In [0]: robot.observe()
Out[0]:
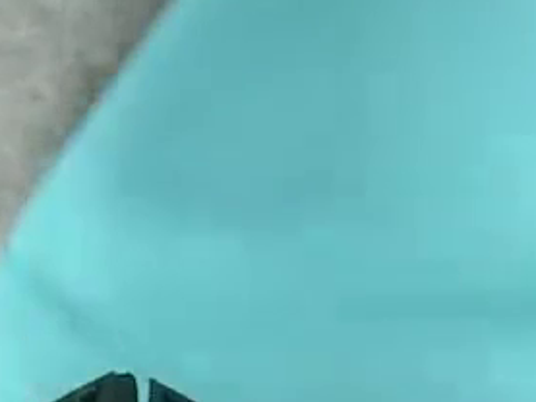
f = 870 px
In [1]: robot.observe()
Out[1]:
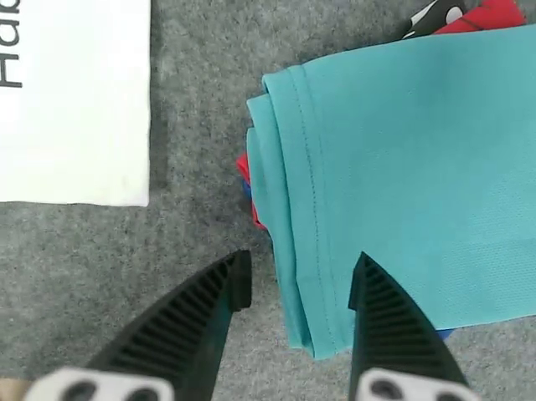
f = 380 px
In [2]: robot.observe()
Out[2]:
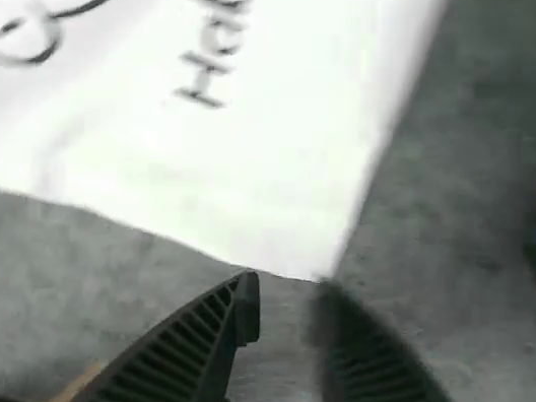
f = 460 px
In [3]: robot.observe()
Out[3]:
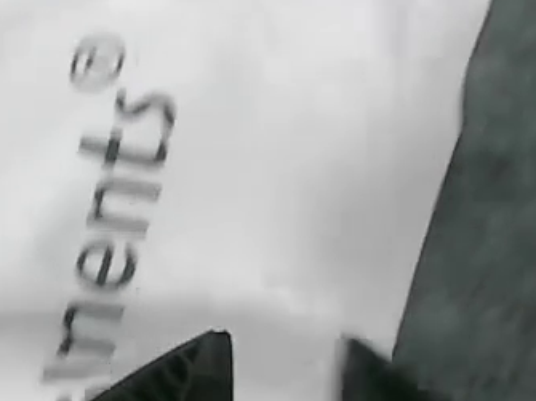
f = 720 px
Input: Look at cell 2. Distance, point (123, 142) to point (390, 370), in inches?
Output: 5.9 inches
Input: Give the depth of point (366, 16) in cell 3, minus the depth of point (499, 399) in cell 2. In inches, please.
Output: -2.9 inches
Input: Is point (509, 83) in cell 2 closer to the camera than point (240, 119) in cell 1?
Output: Yep
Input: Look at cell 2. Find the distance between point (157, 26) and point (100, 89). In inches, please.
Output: 1.4 inches
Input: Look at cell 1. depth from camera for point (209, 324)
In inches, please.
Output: 3.9 inches
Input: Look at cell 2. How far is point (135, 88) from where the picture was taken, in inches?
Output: 7.4 inches
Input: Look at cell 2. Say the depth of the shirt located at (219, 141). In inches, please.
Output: 7.7 inches
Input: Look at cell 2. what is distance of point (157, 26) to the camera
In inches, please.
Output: 7.0 inches
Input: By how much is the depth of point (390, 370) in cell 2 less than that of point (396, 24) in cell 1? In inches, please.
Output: 5.4 inches
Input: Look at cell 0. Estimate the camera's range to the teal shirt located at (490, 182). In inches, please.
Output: 6.7 inches
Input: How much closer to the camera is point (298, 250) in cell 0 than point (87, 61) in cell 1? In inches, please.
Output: 1.2 inches
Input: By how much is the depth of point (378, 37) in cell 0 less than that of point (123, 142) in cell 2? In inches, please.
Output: 1.2 inches
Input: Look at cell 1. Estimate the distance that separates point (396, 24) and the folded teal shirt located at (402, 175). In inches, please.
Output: 4.2 inches
